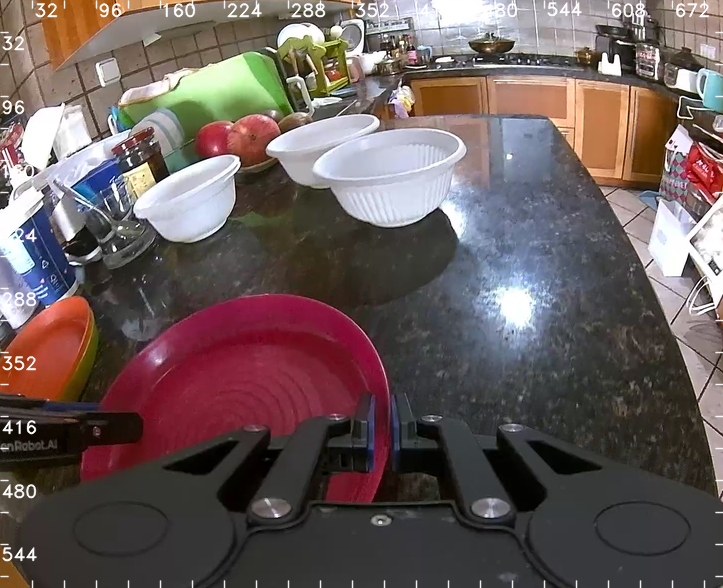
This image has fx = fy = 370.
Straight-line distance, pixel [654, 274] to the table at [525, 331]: 194 cm.
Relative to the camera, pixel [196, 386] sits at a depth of 19 cm.
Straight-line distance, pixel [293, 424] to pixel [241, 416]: 3 cm.
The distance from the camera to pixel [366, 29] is 231 cm.
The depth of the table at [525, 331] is 20 cm.
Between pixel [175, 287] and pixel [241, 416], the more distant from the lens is pixel [175, 287].
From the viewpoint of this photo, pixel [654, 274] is 151 cm away.
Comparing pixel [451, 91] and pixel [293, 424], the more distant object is pixel [451, 91].
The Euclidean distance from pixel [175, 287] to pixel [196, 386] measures 16 cm.
